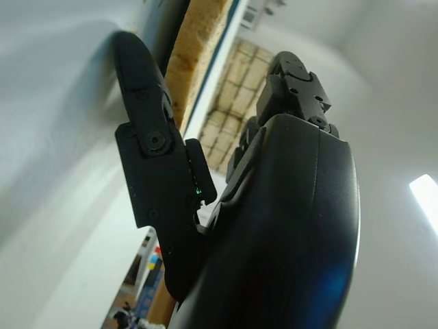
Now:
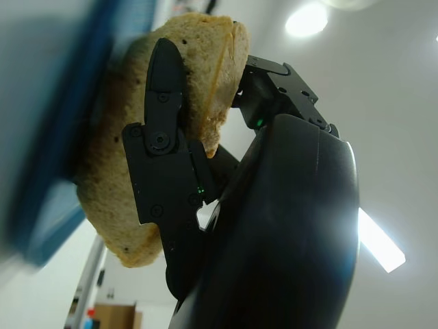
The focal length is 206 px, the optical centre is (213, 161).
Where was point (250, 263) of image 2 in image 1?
on the gripper
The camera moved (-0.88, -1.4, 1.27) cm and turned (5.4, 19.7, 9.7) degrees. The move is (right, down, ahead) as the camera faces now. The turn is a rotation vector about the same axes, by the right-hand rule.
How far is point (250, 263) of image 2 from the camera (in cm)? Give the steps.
Match in image 1: it moves with the camera, so can't triangulate
Estimated depth ≈ 5.2 cm
